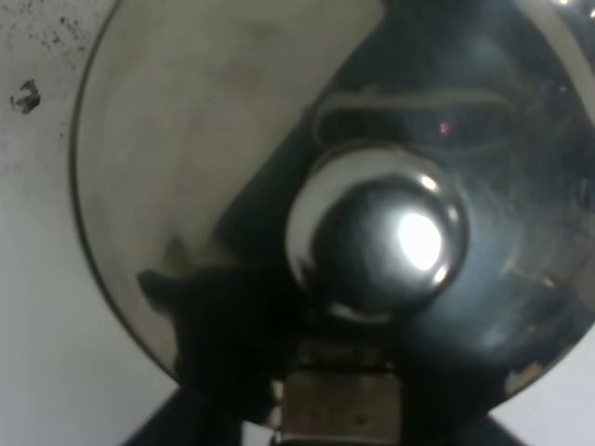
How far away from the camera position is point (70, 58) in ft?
0.513

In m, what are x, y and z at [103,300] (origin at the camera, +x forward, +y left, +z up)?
(0.174, 0.061, -0.022)

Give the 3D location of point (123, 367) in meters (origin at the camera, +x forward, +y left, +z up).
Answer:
(0.179, 0.056, -0.044)

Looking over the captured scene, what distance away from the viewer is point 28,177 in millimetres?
165

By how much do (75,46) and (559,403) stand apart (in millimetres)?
178

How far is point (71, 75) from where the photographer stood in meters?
0.157

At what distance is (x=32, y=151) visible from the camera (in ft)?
0.535

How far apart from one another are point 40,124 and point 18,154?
0.011 metres

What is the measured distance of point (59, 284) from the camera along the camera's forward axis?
0.567 ft

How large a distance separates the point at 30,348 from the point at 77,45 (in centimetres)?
9.4

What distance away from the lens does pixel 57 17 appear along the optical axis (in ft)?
0.504

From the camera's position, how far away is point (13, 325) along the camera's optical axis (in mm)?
177

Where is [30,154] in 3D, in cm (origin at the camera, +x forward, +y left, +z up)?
(16.3, 7.8, 2.1)

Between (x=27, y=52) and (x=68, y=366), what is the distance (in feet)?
0.311

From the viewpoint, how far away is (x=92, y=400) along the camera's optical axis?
0.598 feet

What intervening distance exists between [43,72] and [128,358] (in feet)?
0.289

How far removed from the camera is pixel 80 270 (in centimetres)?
17.1

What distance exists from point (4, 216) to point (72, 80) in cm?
4.6
